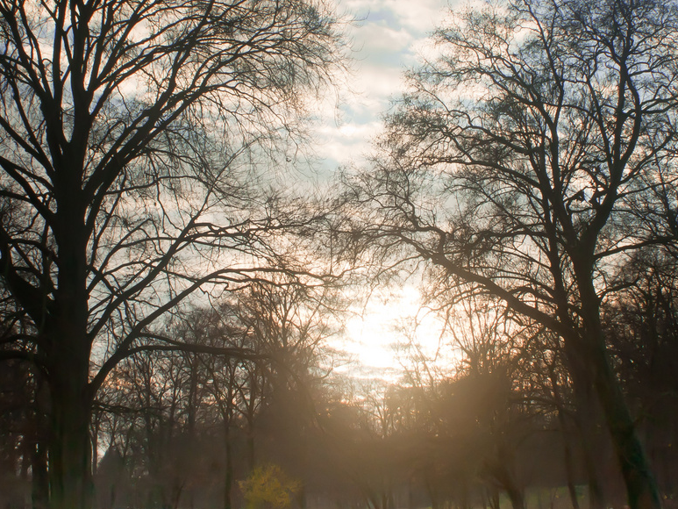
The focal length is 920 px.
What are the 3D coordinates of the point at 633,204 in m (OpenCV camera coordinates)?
(9.01, -1.52, 27.70)

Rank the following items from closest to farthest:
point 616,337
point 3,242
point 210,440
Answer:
point 3,242
point 616,337
point 210,440

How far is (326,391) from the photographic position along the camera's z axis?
28.0 metres

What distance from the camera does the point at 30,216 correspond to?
24.2 m

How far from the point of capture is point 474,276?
27235 mm

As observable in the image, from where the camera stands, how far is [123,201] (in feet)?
73.1

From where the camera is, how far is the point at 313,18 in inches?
817

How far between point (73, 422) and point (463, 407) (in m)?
22.9

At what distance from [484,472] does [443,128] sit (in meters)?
19.6

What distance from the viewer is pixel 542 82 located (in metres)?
28.5

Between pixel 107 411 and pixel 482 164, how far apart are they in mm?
12962

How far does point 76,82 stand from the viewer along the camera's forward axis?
2162 cm

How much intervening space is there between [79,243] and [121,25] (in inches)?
206

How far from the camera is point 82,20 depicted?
21.3 metres

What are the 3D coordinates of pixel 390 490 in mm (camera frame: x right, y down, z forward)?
(3827, 17155, 67912)

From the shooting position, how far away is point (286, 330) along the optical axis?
21.1 meters

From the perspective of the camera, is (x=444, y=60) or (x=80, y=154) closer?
(x=80, y=154)

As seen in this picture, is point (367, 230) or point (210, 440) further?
point (210, 440)

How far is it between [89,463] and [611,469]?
29.5 metres

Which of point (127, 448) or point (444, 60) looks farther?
point (127, 448)

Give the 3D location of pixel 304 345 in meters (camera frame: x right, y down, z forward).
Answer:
(-0.79, 2.12, 21.79)

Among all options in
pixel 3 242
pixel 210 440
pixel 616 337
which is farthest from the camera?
pixel 210 440

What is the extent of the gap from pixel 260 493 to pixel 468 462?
11.8 m
